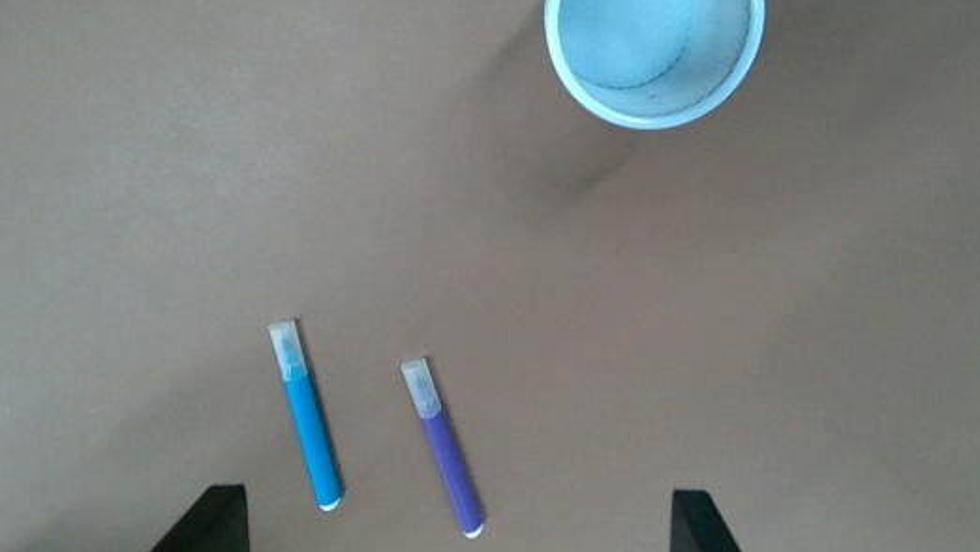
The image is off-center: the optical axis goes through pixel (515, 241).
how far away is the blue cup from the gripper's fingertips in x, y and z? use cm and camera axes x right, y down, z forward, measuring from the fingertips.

(8.6, -18.1, 22.2)

